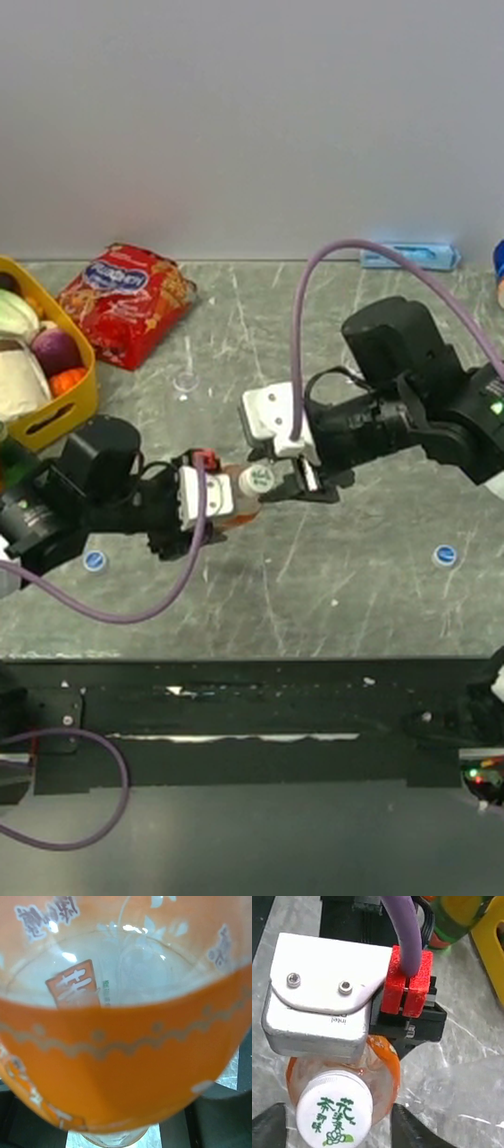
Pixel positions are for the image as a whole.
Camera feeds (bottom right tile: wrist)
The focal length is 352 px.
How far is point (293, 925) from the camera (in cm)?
47.8
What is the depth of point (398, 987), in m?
0.116
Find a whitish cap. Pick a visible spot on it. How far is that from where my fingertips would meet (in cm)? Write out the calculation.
Where the fingertips would meet: at (337, 1112), depth ~ 14.9 cm
Whitish cap: at (332, 1112), depth ~ 13.5 cm
Forward = object depth - fingertip depth = 13.5 - 14.9 = -1.4 cm
Right of the fingertips ~ -0.1 cm
Down from the fingertips ~ -0.2 cm
Distance = sqrt(forward**2 + right**2 + down**2) = sqrt((-1.4)**2 + (-0.1)**2 + (-0.2)**2) = 1.4 cm
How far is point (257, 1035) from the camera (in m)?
0.448
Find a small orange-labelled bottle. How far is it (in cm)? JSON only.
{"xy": [385, 1074], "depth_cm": 17.5}
